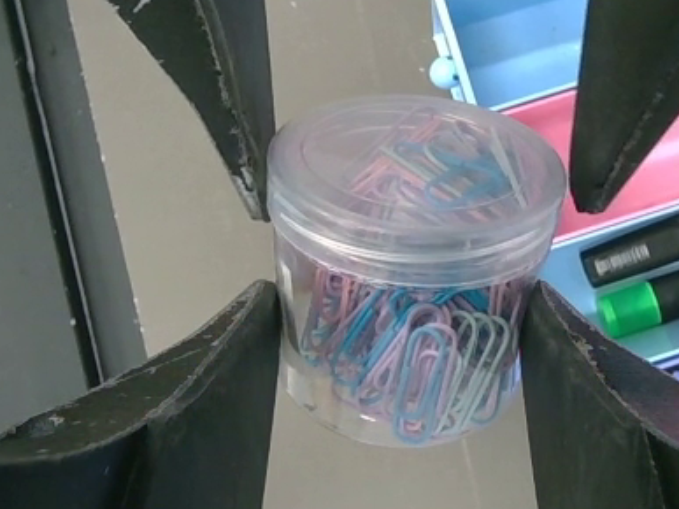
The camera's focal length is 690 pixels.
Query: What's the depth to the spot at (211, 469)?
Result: Estimated at 9.6cm.
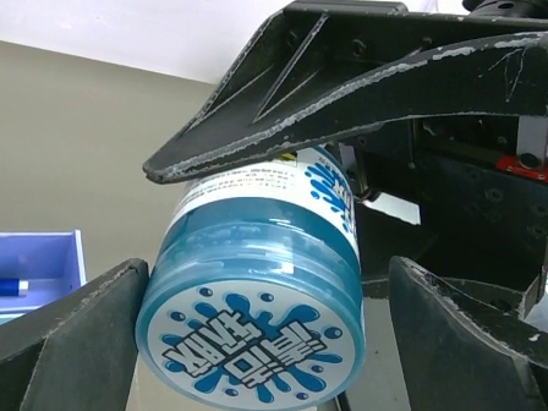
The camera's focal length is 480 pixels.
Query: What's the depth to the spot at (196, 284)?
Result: Estimated at 11.7cm.
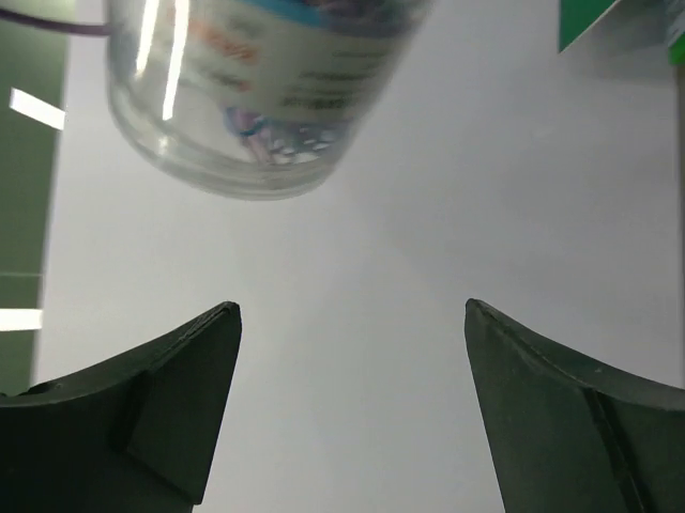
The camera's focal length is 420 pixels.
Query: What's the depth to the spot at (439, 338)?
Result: Estimated at 57.1cm.
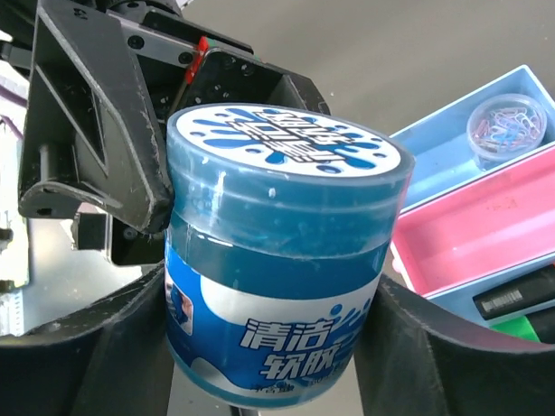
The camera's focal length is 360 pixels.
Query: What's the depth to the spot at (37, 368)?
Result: Estimated at 4.9cm.
